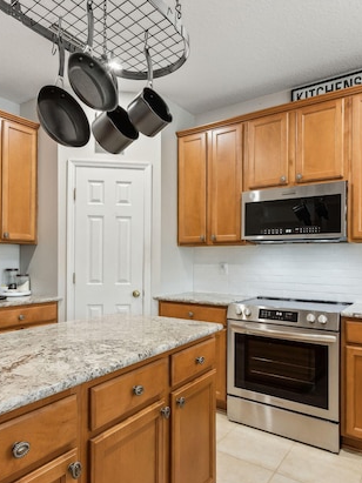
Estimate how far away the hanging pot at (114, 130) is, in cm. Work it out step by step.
Edges: (100, 113), (122, 152)
Actual size ≈ 19.0 cm
Apparent size = sqrt((122 - 100)^2 + (152 - 113)^2) = 45 px
Focal length ≈ 360 px
Depth = focal length * actual size / apparent size = 360 * 19.0 / 45 = 152.0 cm
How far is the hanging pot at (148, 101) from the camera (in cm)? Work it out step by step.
Edges: (145, 50), (170, 123)
Actual size ≈ 30.8 cm
Apparent size = sqrt((170 - 145)^2 + (123 - 50)^2) = 77 px
Depth = focal length * actual size / apparent size = 360 * 30.8 / 77 = 144.0 cm
